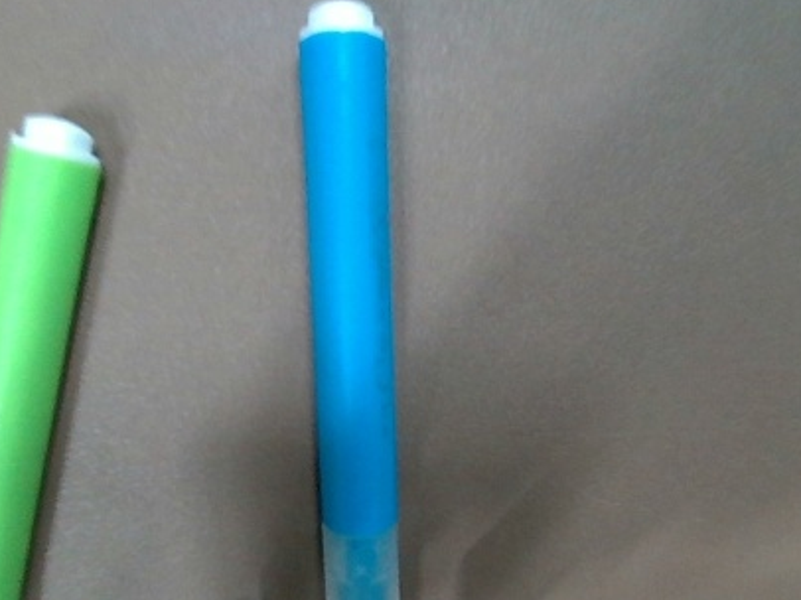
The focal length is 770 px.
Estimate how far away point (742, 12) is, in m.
0.147
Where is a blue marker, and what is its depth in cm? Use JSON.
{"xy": [342, 40], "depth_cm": 12.4}
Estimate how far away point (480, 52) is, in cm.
14.6
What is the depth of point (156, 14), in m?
0.141
